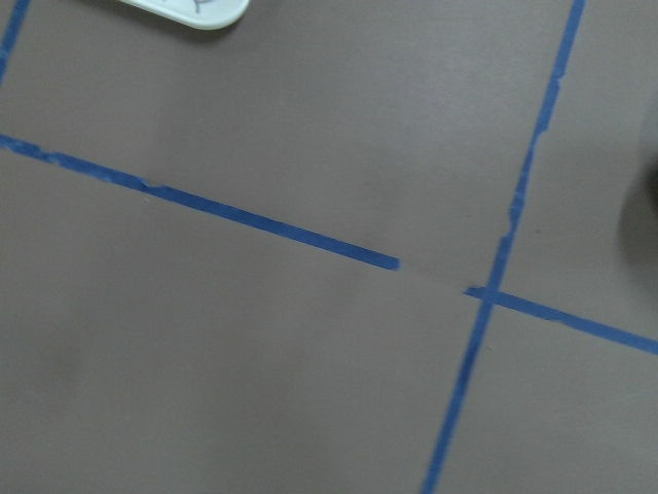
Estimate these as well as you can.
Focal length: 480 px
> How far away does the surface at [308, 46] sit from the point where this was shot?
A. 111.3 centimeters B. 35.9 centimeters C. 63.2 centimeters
B.
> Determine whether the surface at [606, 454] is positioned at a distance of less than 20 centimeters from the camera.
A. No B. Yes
A.
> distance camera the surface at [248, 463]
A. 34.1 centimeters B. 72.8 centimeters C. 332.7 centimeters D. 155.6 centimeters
A.
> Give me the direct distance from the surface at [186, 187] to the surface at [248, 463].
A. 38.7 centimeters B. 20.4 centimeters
B.
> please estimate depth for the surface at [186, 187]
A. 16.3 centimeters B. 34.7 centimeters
B.
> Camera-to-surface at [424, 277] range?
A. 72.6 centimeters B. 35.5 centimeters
B.
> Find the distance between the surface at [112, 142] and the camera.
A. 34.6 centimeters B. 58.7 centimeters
A.
